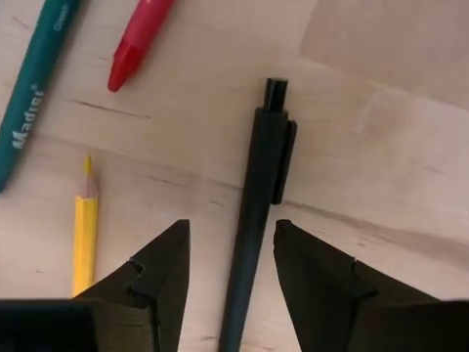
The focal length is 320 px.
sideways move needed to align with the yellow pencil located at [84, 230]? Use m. left: 0.055
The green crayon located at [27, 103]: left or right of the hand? left
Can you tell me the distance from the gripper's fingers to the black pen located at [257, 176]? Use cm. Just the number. 2.1
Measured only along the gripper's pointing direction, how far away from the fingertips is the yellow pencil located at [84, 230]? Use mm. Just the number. 6
